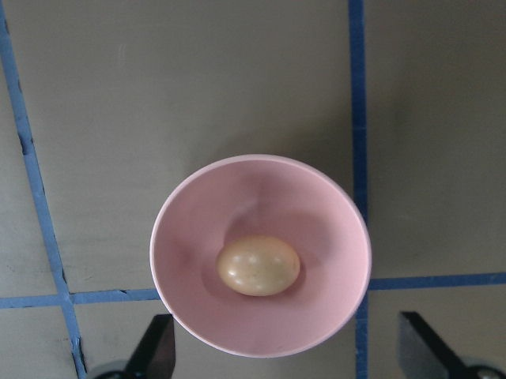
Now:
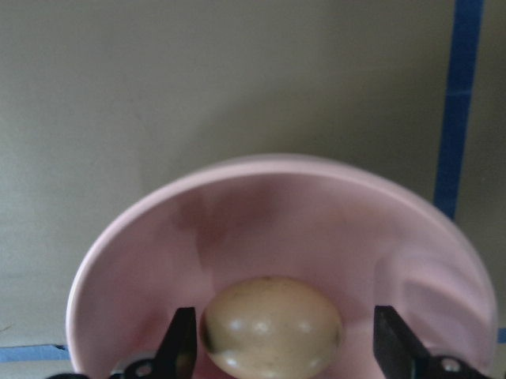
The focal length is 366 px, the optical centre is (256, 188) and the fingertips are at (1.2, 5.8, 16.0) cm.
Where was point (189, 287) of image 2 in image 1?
[210, 242]
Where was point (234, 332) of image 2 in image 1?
[235, 262]
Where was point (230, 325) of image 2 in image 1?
[233, 258]
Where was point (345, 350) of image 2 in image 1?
[305, 285]
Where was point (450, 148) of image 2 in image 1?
[359, 159]
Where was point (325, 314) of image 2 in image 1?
[290, 254]
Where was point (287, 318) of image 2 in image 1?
[267, 254]
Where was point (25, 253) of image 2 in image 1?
[110, 224]
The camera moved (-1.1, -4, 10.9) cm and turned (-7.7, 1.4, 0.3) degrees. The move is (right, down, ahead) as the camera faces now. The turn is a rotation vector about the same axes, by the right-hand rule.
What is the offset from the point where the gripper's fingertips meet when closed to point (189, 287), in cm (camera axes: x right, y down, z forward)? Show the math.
Same point in image 1: (210, 242)
Lens distortion: small
Corrected for the turn = (210, 242) rotated by (7.7, -1.4, -0.3) degrees = (202, 193)
Disparity in y = 193 - 287 = -94 px
Pixels from centre = 193 - 188 = 5 px
Depth = (focal length × move down - pixels from centre × move ahead) / disparity = (366 × (-4) - 5 × 10.9) / (-94) = (-1464 - 54.5) / (-94) = -1518.5 / (-94) = 16.2 cm
Right of the camera = (x - centre x) × depth / focal length = (189 - 256) × 16.2 / 366 = -3.0 cm
Down from the camera = (y - centre y) × depth / focal length = (287 - 188) × 16.2 / 366 = 4.4 cm
From the fingertips = (right, down, depth) - fingertips = (-3.0, 4.4, 16.2) - (1.2, 5.8, 16.0) = (-4.2, -1.4, 0.2) cm
Would closing now pinch that exact spot? maybe
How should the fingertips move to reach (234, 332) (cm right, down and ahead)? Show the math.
Same point in image 1: (235, 262)
Lens distortion: small
Corrected for the turn = (235, 262) rotated by (7.7, -1.4, -0.3) degrees = (227, 212)
Disparity in y = 212 - 332 = -120 px
Pixels from centre = 212 - 188 = 24 px
Depth = (focal length × move down - pixels from centre × move ahead) / disparity = (366 × (-4) - 24 × 10.9) / (-120) = (-1464 - 261.6) / (-120) = -1725.6 / (-120) = 14.4 cm
Right of the camera = (x - centre x) × depth / focal length = (234 - 256) × 14.4 / 366 = -0.9 cm
Down from the camera = (y - centre y) × depth / focal length = (332 - 188) × 14.4 / 366 = 5.7 cm
From the fingertips = (right, down, depth) - fingertips = (-0.9, 5.7, 14.4) - (1.2, 5.8, 16.0) = (-2.1, -0.1, -1.6) cm
Would closing now pinch that exact spot? maybe
